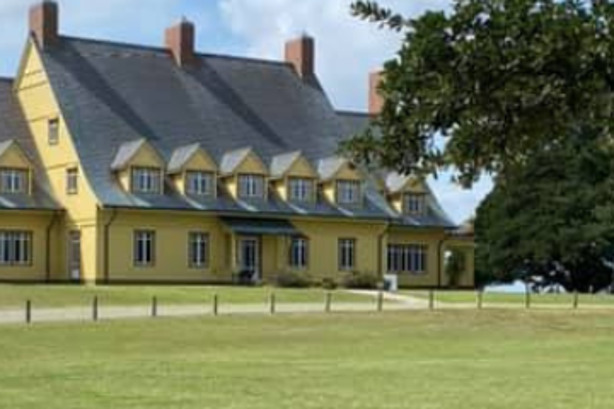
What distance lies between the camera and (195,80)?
221 feet

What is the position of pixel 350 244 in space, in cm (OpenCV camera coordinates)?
(222, 206, 6506)

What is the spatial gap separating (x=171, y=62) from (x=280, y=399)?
51.7m

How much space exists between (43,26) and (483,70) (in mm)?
58112

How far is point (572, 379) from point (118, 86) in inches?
1792

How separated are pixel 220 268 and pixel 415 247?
1265 cm

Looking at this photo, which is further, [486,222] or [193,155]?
[486,222]

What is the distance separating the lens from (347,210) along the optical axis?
213 ft

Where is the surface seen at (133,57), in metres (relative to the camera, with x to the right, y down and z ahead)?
(-9.02, -7.68, 65.70)

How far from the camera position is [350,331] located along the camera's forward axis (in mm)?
34665

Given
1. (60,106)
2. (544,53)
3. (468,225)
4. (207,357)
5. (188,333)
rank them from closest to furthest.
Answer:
(544,53) < (207,357) < (188,333) < (60,106) < (468,225)

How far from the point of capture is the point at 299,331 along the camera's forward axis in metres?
34.1

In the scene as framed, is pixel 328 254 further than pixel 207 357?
Yes

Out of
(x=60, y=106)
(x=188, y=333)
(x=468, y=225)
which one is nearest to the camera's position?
(x=188, y=333)

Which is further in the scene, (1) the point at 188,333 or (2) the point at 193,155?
(2) the point at 193,155

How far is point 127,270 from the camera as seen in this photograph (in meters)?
57.9

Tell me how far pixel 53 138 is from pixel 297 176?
12.3 m

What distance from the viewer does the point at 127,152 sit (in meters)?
59.1

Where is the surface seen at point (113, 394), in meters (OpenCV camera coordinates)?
(-2.72, 2.67, 17.49)

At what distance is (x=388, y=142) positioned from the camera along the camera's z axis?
6.81 meters

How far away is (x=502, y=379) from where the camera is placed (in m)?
20.7

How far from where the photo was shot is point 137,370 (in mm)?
21508

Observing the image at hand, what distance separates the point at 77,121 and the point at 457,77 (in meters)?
54.8
